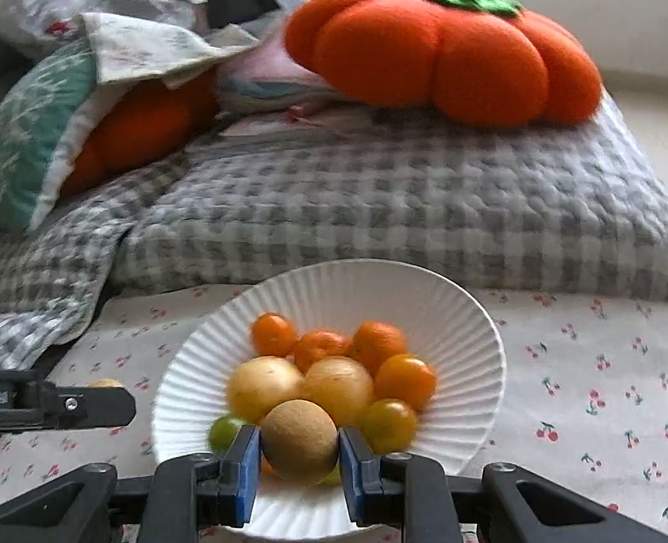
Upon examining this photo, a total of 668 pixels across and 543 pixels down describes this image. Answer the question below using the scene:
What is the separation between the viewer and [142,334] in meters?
0.40

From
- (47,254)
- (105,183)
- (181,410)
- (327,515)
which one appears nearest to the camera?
(327,515)

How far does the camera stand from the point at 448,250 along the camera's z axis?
35.5cm

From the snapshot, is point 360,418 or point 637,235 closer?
point 360,418

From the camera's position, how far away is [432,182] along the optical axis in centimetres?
38.0

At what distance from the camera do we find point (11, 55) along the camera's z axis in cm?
78.3

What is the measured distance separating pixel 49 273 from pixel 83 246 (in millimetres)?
53

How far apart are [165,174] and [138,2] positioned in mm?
596

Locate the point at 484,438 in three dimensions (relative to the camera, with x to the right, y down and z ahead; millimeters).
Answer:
(72, 77, 206)

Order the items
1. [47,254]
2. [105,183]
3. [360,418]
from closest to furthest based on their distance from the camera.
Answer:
[360,418], [47,254], [105,183]

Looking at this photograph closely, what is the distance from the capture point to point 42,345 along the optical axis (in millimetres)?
370

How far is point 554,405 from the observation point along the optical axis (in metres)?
0.26

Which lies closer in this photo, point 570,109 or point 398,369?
point 398,369

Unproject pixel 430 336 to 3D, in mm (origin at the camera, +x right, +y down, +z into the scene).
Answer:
(61, 40, 292)

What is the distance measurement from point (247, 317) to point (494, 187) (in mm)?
216

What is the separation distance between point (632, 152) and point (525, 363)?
266mm

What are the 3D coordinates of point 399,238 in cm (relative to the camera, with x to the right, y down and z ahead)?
(5.1, -2.6, 36.9)

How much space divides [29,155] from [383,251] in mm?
432

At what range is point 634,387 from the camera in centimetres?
25.6

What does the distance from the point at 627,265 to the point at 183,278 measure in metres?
0.39

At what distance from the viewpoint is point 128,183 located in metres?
0.55

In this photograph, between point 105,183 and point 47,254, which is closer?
point 47,254

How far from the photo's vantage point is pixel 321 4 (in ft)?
1.53
